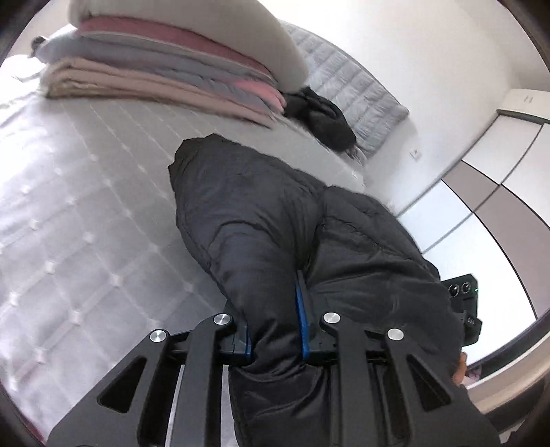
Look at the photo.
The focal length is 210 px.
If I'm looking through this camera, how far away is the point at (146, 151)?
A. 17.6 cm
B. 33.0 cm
B
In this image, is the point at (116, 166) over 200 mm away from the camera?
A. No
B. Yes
B
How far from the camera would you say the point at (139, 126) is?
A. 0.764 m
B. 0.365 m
B
